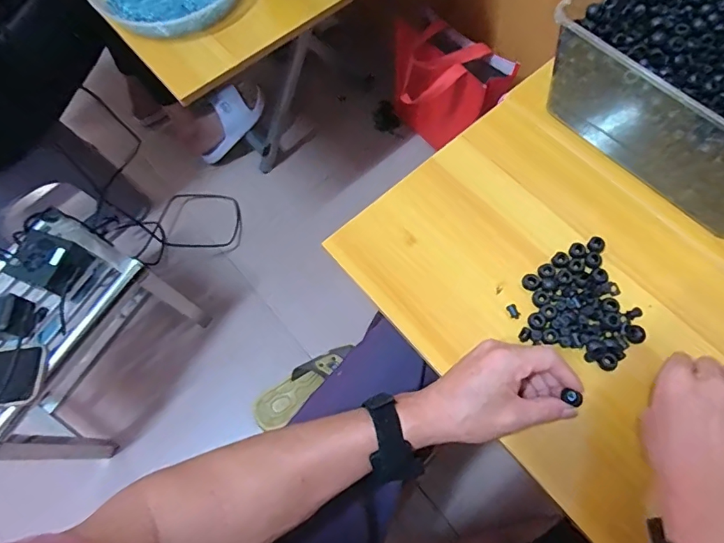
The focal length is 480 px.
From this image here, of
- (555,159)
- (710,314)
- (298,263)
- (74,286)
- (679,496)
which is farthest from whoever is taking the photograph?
(298,263)

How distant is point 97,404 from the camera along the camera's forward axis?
0.980m

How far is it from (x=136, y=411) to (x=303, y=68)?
2.498ft

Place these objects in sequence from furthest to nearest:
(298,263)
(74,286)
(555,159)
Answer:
(298,263)
(74,286)
(555,159)

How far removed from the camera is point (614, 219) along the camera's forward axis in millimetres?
510

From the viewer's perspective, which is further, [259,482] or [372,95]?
[372,95]

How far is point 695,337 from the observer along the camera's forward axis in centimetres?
46.1

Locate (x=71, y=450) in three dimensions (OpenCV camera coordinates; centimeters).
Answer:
(-46.7, 28.4, 82.5)

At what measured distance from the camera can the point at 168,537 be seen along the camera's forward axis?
355 millimetres

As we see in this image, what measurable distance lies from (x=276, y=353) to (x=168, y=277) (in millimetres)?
286

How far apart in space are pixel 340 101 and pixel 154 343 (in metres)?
0.670

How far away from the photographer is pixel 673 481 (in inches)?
13.66

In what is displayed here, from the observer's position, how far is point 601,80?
1.505ft

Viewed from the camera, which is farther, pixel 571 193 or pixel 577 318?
pixel 571 193

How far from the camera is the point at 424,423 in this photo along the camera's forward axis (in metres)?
0.408

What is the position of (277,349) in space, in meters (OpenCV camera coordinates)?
(-0.181, 0.163, 1.062)

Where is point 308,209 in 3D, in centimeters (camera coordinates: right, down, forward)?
(-11.9, -14.4, 107.7)

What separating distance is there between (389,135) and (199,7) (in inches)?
21.86

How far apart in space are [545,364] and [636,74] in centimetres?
29.3

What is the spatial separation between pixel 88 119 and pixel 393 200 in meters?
0.870

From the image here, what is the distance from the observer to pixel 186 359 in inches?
39.47

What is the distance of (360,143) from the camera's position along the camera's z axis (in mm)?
1105
